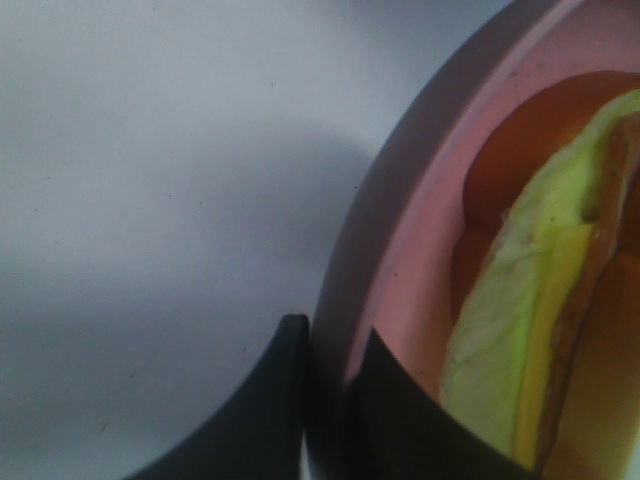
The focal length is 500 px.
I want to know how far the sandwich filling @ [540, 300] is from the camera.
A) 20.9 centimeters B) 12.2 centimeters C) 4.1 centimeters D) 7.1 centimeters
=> B
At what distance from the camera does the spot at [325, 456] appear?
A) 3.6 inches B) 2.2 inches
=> A
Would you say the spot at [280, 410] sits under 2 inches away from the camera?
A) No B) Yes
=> A
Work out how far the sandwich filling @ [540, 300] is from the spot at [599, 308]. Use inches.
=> 0.5 inches.
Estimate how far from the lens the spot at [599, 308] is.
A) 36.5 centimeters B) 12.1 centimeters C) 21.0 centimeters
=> B
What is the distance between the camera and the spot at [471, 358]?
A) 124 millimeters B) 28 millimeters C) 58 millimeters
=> A
